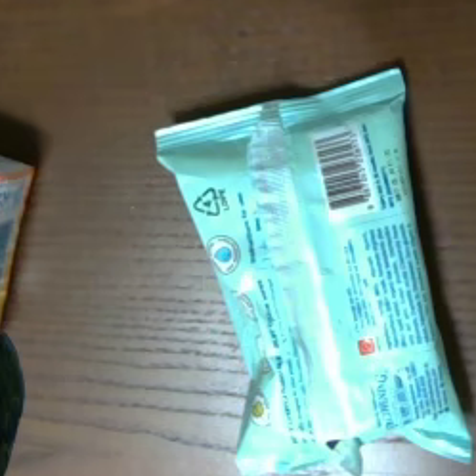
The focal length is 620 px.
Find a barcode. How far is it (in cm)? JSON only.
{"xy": [339, 153], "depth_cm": 20.1}
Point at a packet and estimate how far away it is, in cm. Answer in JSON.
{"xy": [287, 169], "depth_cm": 20.0}
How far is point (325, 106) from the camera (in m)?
0.209
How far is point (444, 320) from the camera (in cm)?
22.0
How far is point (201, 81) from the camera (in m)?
0.220
